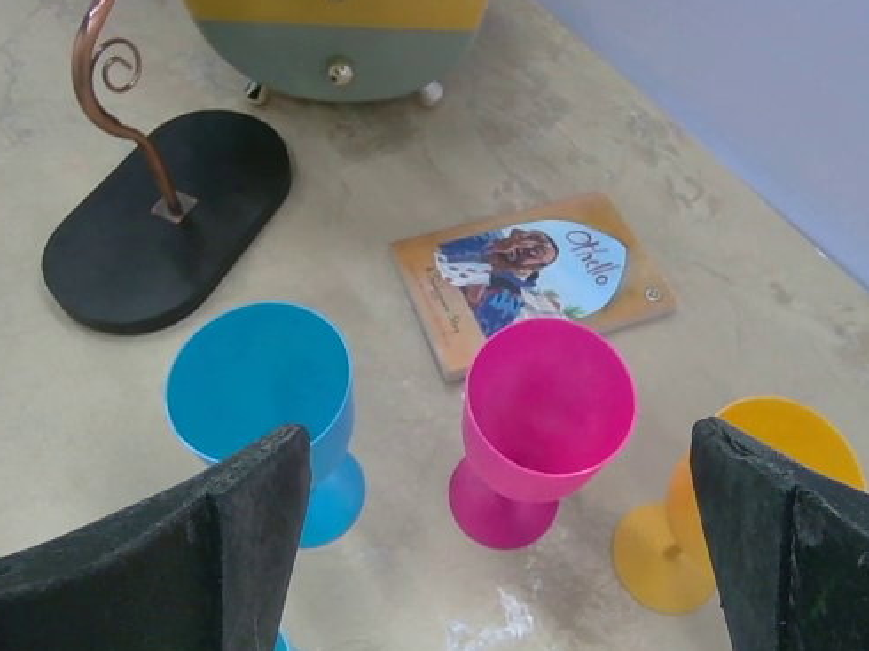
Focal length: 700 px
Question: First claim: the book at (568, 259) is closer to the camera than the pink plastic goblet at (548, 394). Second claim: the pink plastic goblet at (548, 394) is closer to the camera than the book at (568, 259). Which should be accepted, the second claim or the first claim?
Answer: the second claim

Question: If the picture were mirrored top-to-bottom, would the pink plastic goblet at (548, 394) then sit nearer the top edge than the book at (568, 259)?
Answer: yes

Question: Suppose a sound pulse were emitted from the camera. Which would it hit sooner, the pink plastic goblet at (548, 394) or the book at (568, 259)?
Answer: the pink plastic goblet

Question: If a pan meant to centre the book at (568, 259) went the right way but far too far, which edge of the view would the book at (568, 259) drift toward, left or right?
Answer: left

